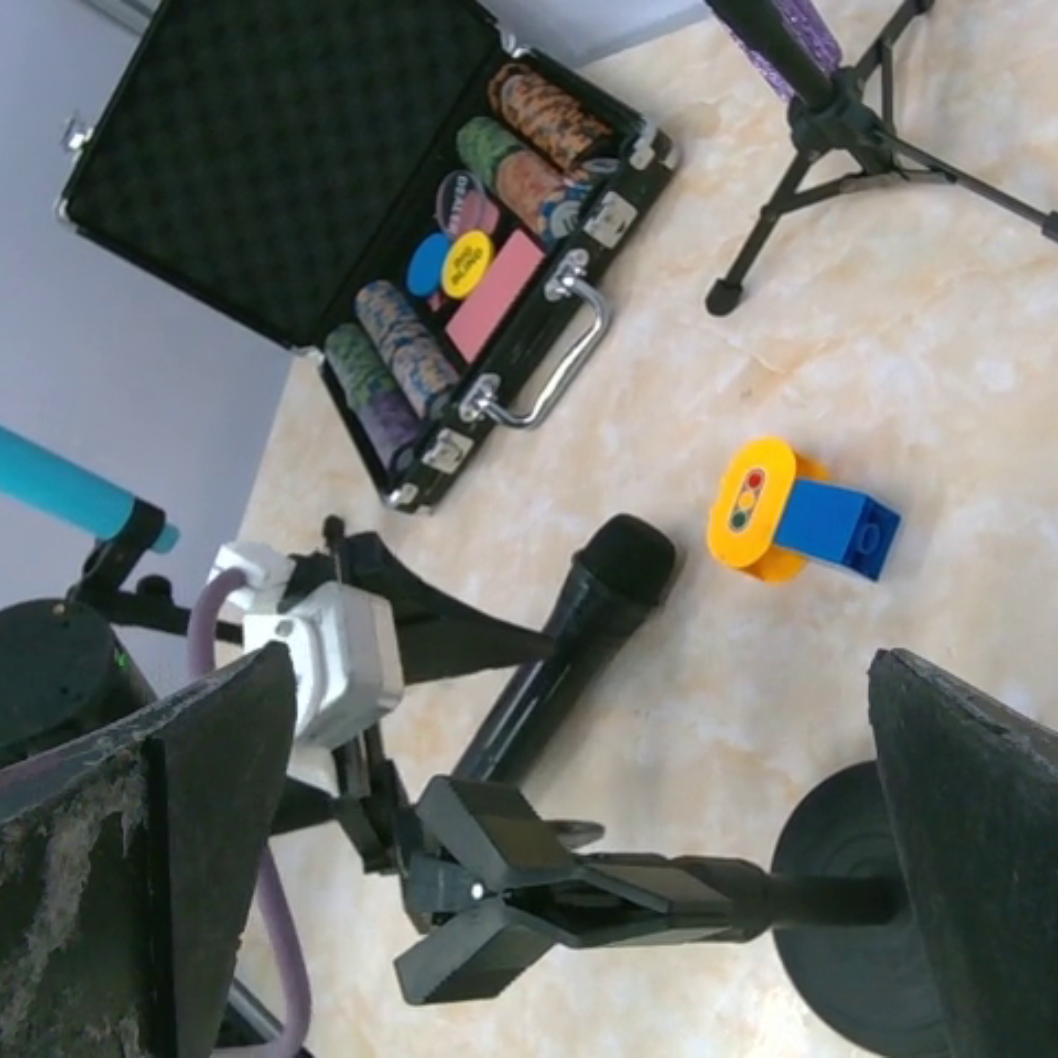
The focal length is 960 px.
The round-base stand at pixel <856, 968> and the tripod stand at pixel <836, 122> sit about 0.35 meters from each other.
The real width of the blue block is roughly 0.03 meters.
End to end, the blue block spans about 0.05 meters.
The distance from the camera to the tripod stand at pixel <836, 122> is 0.42 meters.
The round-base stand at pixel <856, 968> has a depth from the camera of 0.37 meters.
